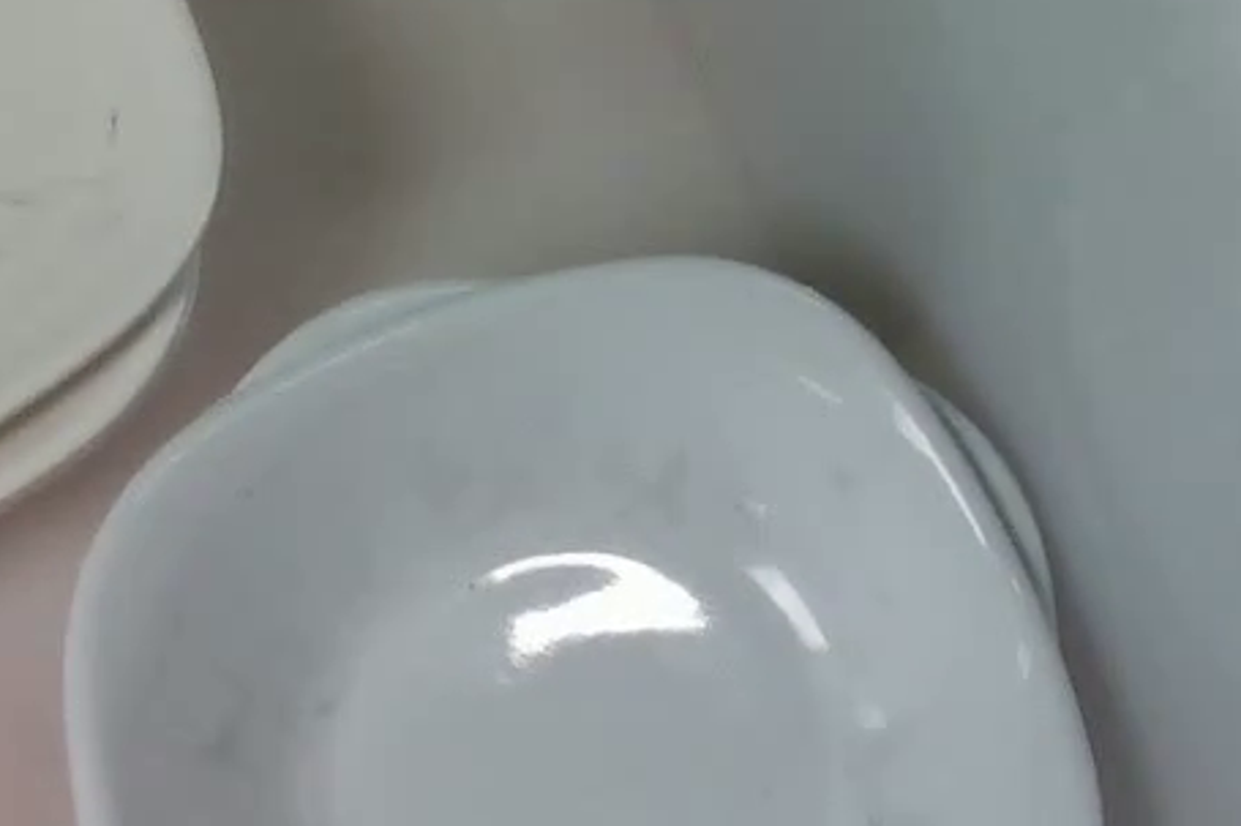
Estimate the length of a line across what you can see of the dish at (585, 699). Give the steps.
Real size ≈ 13.1 cm
Edges: (66, 697), (1073, 697)
Apparent size = 1073 - 66 = 1007 px
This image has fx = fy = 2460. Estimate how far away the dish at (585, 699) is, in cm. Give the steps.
Depth = focal length · real size / apparent size = 2460 · 13.1 / 1007 = 32.0 cm
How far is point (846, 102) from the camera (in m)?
0.374
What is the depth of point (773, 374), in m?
0.350
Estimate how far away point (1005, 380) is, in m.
0.357
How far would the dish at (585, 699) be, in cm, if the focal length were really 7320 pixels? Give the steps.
Depth = focal length · real size / apparent size = 7320 · 13.1 / 1007 = 95.2 cm
